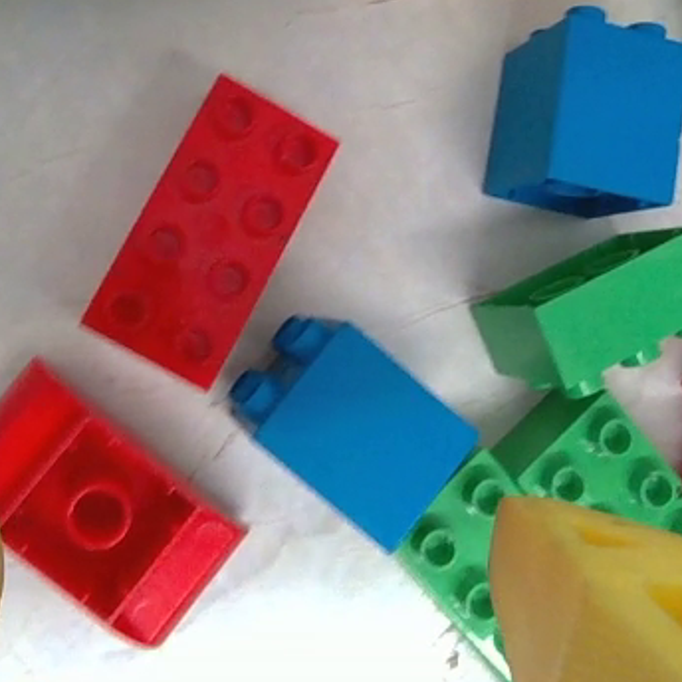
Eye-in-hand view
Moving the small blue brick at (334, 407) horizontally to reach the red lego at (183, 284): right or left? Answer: Left.
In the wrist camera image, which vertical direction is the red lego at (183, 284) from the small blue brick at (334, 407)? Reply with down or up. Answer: Up.
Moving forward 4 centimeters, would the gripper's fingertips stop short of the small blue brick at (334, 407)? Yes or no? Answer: Yes.
